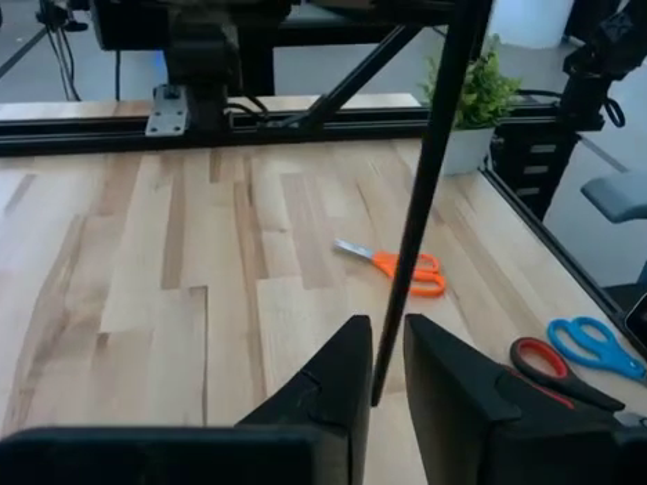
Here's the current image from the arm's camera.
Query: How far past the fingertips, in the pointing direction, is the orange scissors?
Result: Depth-wise, along the approach, the orange scissors lie in front of the fingers by 30.4 cm.
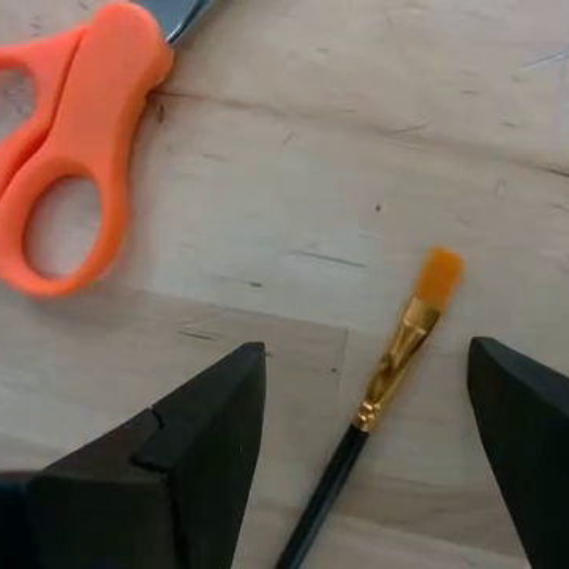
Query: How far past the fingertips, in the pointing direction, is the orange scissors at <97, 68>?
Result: Depth-wise, along the approach, the orange scissors lie in front of the fingers by 2.1 cm.
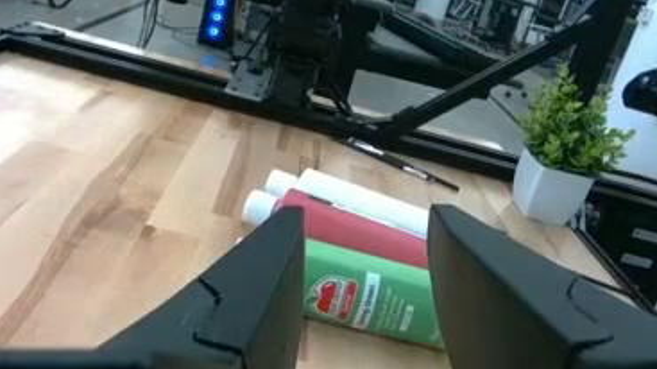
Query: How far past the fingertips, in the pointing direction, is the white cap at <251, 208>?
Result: Depth-wise, along the approach, the white cap at <251, 208> lies in front of the fingers by 31.9 cm.
